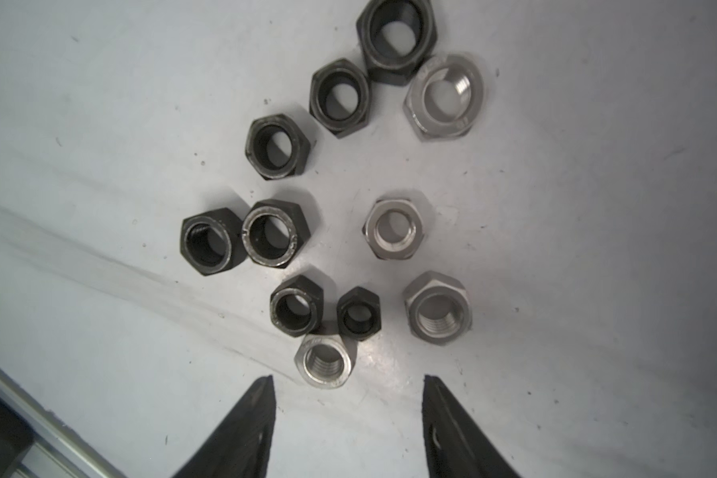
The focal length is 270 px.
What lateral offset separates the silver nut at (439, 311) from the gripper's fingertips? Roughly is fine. 0.04 meters right
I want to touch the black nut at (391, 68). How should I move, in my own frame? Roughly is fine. 0.01 meters right / 0.10 meters up / 0.04 meters forward
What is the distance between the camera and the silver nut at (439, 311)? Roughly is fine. approximately 0.11 meters
